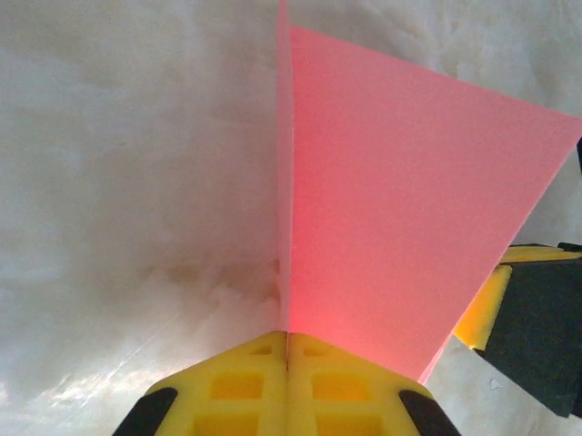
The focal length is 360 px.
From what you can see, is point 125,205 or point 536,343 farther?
point 536,343

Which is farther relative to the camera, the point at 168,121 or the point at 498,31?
the point at 498,31

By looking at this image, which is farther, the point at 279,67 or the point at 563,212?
the point at 563,212

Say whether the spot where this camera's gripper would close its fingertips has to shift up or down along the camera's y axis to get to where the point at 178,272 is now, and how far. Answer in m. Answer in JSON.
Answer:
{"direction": "up", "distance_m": 0.018}

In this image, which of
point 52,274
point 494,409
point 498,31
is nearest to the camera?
point 52,274

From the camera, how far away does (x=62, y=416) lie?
0.10 m

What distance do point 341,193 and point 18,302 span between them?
0.332ft

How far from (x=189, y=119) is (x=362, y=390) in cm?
8.6

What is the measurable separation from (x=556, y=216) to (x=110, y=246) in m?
0.26

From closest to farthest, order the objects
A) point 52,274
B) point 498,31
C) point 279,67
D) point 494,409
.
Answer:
point 52,274 < point 279,67 < point 498,31 < point 494,409

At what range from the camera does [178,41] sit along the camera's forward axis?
102 millimetres

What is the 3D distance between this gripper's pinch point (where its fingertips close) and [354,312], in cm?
4.4

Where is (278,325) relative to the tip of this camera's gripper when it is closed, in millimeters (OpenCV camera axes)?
(-3, 5, 39)

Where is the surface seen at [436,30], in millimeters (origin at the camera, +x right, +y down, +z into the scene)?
(65, -82, 152)

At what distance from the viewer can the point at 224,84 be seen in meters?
0.11

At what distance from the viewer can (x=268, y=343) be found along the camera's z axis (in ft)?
0.27

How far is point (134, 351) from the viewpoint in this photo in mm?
108

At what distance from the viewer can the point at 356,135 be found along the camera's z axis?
0.13 metres

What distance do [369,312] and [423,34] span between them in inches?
4.58

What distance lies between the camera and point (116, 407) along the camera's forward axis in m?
0.11

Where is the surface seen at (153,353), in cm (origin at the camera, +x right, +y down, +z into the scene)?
(-4.1, 4.2, 11.1)

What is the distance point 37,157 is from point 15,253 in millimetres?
25

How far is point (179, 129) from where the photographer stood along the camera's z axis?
106 millimetres

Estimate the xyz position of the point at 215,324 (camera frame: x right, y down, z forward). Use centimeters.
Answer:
(-2.3, 3.5, 12.0)

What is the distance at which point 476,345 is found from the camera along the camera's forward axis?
13.3cm

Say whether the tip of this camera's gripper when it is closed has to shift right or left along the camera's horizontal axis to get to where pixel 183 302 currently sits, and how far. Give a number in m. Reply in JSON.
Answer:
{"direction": "left", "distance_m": 0.033}

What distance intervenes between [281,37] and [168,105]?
0.04m
